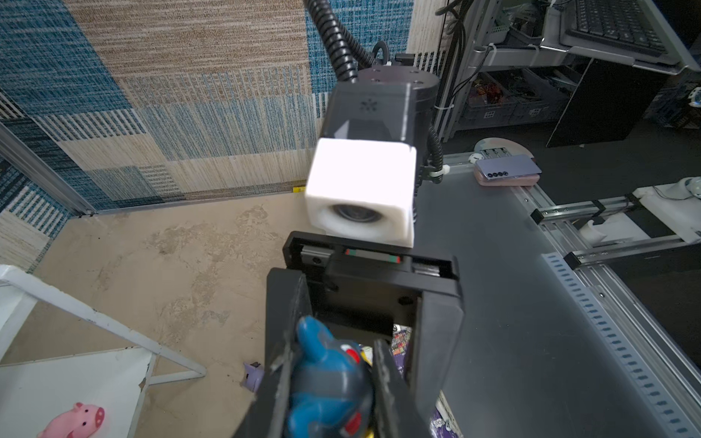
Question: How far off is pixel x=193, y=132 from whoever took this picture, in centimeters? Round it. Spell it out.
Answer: Fifty-nine centimetres.

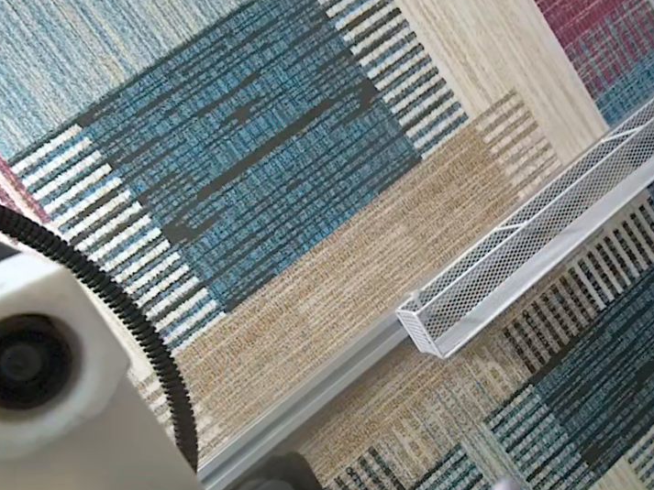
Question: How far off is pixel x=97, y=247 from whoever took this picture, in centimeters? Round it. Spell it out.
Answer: Sixty-four centimetres.

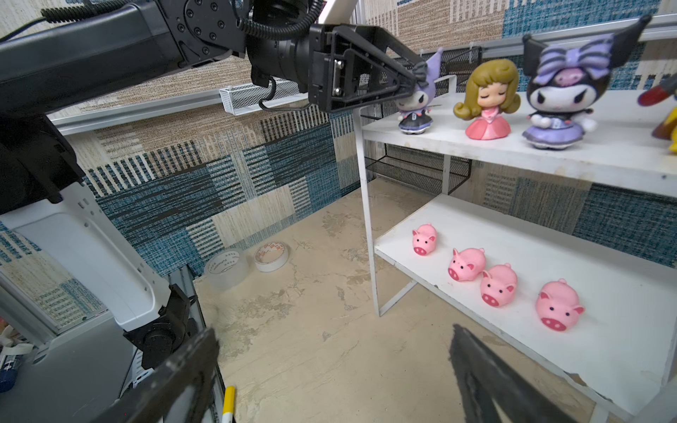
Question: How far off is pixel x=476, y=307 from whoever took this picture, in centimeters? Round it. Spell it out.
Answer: Twenty-six centimetres.

